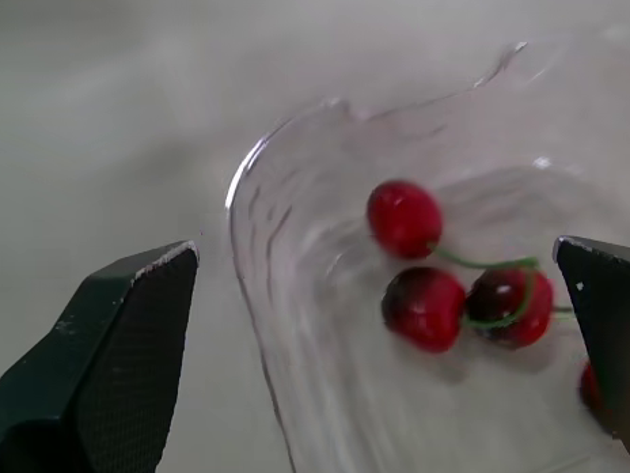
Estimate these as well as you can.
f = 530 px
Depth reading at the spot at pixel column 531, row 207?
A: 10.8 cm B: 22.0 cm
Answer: B
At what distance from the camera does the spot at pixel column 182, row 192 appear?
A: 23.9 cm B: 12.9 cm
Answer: A
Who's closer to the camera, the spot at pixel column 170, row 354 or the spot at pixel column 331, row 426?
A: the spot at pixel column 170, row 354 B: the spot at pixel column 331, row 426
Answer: A
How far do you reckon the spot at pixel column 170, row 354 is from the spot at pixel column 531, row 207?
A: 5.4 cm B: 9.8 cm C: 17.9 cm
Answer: C
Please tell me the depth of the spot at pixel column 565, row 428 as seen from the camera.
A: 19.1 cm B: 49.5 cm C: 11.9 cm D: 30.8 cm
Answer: A
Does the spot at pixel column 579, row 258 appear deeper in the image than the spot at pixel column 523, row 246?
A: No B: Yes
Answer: A
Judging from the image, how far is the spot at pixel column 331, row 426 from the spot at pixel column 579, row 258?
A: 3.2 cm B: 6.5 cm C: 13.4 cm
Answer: C
